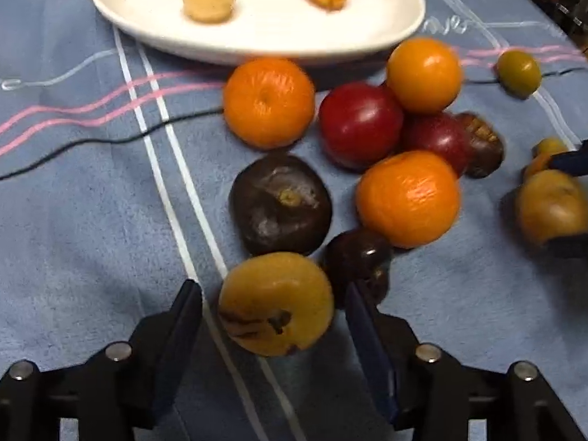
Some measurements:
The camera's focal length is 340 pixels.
From this view, does the yellow-brown fruit at column 276, row 303 appear wider than 7.7 cm? True or false?
Answer: false
Judging by depth from the camera, is the white oval plate at column 261, row 28 farther or closer than the yellow-brown fruit at column 276, row 303?
Answer: farther
Vertical direction only, in the image: which way is the white oval plate at column 261, row 28 from the yellow-brown fruit at column 276, row 303, up or down?
Answer: up
